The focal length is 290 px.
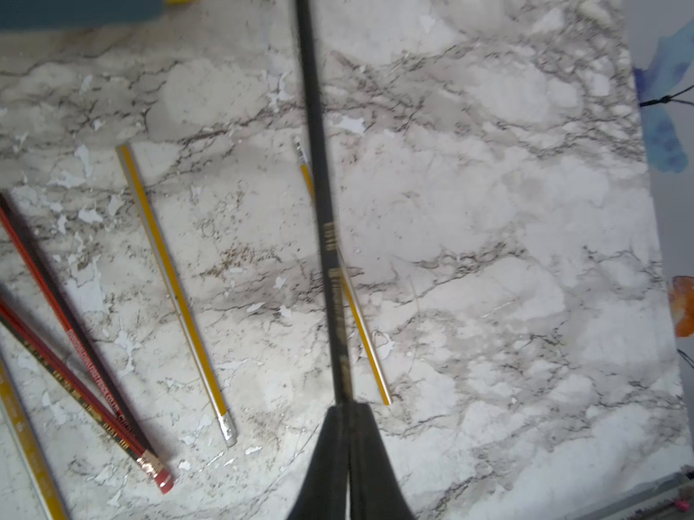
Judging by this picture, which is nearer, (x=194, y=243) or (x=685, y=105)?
(x=194, y=243)

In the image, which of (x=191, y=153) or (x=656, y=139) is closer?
(x=191, y=153)

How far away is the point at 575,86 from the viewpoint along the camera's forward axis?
269 millimetres

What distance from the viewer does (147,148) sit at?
0.606 feet

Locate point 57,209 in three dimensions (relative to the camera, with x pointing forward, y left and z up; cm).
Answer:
(17.1, 17.5, 2.8)

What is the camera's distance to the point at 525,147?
0.252 metres

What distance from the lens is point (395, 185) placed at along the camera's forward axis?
223mm

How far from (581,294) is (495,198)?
0.365 ft

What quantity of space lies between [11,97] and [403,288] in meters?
0.271

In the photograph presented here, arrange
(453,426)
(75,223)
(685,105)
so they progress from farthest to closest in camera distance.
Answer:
(685,105) > (453,426) > (75,223)

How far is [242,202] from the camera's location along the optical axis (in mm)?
197

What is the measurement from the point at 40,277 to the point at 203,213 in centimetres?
9.3

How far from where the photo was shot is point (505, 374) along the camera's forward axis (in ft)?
0.773

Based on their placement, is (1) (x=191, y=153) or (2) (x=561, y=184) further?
(2) (x=561, y=184)

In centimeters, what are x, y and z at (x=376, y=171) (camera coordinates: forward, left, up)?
(22.0, -2.2, 6.2)

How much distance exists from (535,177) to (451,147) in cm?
8.1

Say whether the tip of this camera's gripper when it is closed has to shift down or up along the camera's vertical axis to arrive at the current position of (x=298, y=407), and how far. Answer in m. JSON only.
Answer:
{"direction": "down", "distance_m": 0.043}

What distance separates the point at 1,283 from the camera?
16.3 centimetres

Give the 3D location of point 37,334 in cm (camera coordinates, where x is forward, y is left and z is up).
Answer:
(16.6, 18.1, -4.1)

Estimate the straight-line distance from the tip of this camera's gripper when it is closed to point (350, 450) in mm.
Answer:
21

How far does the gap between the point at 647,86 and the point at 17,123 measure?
0.562 m

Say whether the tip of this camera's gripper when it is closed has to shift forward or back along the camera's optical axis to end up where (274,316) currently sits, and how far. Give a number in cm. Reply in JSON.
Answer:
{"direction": "forward", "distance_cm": 10.2}

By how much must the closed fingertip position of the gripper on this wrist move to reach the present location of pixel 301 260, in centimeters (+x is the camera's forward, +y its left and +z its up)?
(10.8, 3.0, 5.0)

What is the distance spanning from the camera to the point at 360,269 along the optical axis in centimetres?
21.3

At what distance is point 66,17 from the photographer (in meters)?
0.175

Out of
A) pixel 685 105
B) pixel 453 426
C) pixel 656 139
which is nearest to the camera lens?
pixel 453 426

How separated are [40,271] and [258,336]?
0.128 m
